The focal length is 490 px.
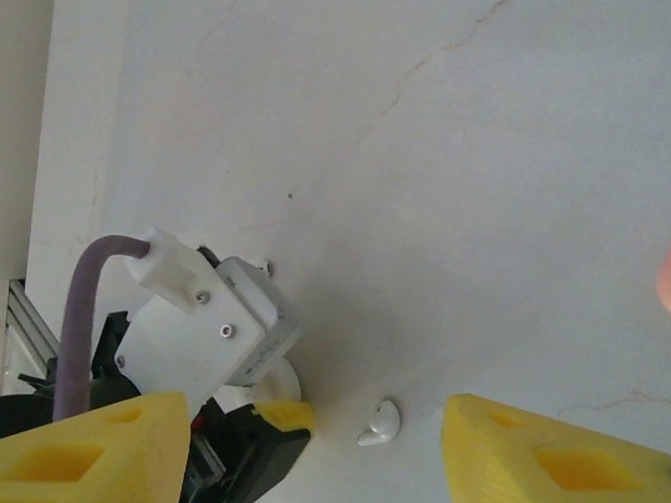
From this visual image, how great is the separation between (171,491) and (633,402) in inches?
6.62

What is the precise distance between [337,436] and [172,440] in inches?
8.18

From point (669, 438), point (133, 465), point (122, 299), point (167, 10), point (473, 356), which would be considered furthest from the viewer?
point (122, 299)

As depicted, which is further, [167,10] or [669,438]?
[167,10]

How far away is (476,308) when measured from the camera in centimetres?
22.1

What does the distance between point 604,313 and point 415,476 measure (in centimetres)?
12.1

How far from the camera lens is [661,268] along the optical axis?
166 mm

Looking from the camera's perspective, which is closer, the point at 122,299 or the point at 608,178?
the point at 608,178

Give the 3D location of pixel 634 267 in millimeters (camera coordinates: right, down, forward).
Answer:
(107, 6, 181)

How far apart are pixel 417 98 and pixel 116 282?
1.172 ft

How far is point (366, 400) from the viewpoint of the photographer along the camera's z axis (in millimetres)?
263

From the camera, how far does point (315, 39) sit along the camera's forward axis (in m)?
0.28

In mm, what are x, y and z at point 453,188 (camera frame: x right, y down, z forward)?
(54, -29, 227)

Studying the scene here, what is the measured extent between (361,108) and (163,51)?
0.748 feet

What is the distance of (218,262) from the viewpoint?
211 millimetres

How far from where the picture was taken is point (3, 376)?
0.74m

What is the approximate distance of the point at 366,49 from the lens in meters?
0.26

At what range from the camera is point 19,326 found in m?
0.69

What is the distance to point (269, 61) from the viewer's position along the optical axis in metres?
0.31

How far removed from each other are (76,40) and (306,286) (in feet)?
1.46

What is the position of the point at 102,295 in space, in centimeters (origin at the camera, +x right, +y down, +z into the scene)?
(-23.9, 4.6, 49.0)

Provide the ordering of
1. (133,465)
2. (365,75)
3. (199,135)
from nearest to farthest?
1. (133,465)
2. (365,75)
3. (199,135)

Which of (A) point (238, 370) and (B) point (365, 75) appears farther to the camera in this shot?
(B) point (365, 75)
